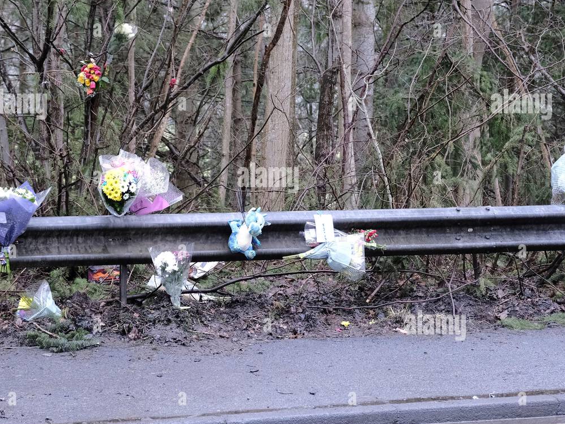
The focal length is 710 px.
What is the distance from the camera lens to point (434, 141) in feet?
26.4

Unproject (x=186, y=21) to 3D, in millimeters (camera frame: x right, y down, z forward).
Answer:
(-1273, -2534, 9411)

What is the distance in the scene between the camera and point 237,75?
53.2ft

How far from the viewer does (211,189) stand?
863cm

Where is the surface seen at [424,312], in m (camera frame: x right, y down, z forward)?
(1.24, 0.88, 6.28)

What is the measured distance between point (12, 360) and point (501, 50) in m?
9.57

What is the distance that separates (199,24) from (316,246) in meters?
3.98

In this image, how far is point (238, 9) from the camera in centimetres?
1081

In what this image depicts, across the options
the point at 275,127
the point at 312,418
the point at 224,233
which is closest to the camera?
the point at 312,418

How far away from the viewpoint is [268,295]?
261 inches

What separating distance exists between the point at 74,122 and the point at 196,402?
5813 mm

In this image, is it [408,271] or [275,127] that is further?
[275,127]

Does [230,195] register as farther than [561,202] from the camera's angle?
Yes

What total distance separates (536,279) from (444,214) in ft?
4.76

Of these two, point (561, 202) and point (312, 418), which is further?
point (561, 202)

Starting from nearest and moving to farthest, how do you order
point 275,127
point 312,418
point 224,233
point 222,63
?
point 312,418 < point 224,233 < point 222,63 < point 275,127

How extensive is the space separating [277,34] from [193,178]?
2.57 metres

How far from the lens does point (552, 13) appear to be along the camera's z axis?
13828mm

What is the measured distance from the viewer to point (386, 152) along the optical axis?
8.25 m

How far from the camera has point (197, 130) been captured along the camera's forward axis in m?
13.3

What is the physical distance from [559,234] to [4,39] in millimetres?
13855

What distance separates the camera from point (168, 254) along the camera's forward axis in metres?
5.86

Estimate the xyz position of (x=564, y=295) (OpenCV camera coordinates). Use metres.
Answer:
(2.63, 0.78, 6.70)
